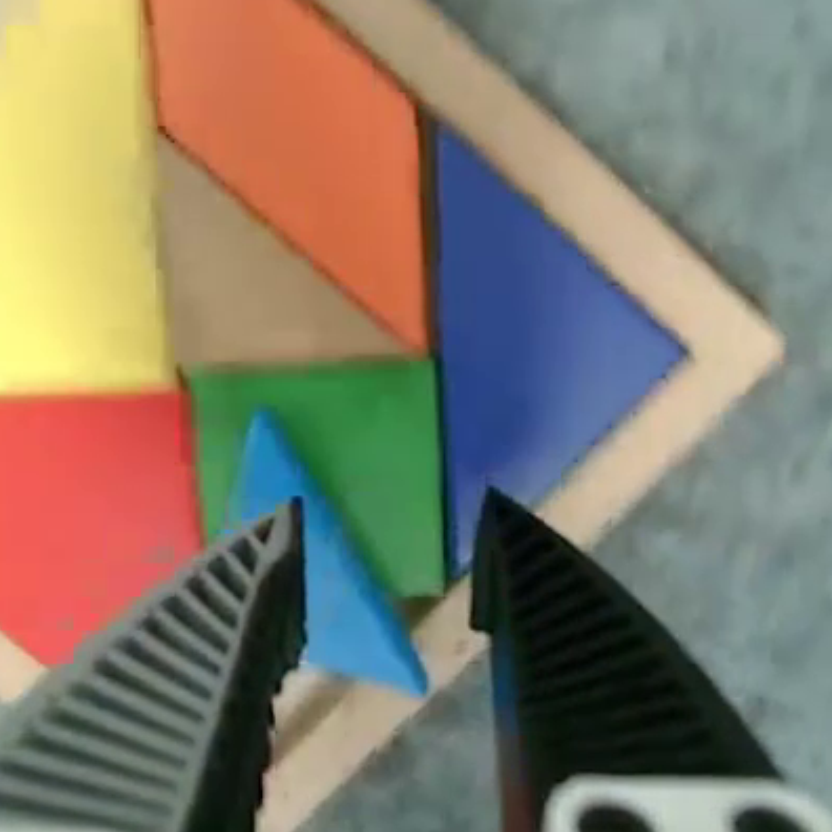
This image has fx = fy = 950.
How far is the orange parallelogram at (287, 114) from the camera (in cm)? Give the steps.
Actual span ≈ 2.7 cm
Endpoints: (223, 186), (352, 42)
Span in pixels = √((352 − 223)² + (186 − 42)²) = 193 px
Distance = focal length × actual span / span in pixels = 950 × 2.7 / 193 = 13.3 cm
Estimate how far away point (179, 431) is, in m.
0.144
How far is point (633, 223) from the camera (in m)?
0.132
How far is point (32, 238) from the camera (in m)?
0.139
